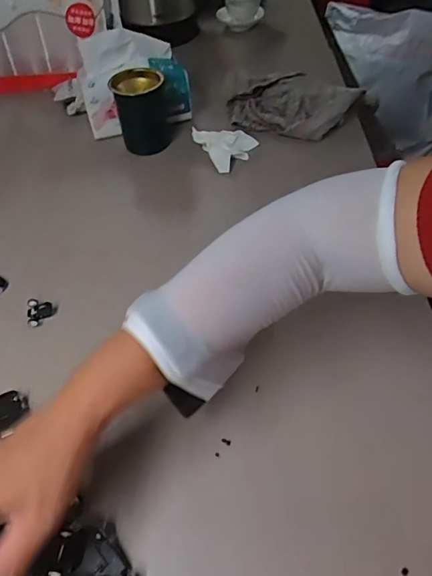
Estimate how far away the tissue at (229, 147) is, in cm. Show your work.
Opposite edges: (194, 141), (258, 142)
Physical size ≈ 9.5 cm
Apparent size = √((258 − 194)² + (142 − 141)²) = 64 px
Focal length ≈ 450 px
Depth = focal length × physical size ÷ apparent size = 450 × 9.5 ÷ 64 = 66.8 cm
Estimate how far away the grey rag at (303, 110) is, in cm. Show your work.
Opposite edges: (228, 99), (345, 116)
Physical size ≈ 18.1 cm
Apparent size = √((345 − 228)² + (116 − 99)²) = 118 px
Depth = focal length × physical size ÷ apparent size = 450 × 18.1 ÷ 118 = 69.0 cm
